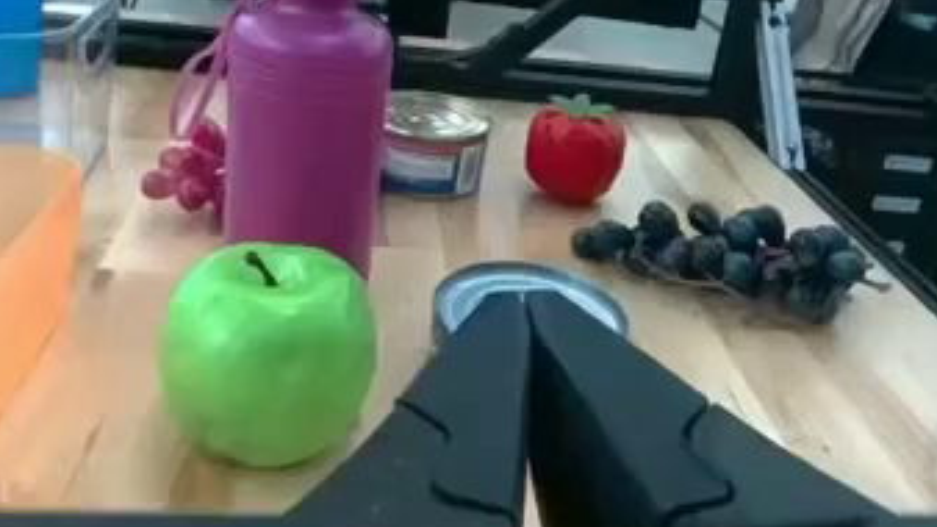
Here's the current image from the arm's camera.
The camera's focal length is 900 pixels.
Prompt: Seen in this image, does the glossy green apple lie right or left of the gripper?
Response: left

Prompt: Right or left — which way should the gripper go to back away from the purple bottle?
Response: right

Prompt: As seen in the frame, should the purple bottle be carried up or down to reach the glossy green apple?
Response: down

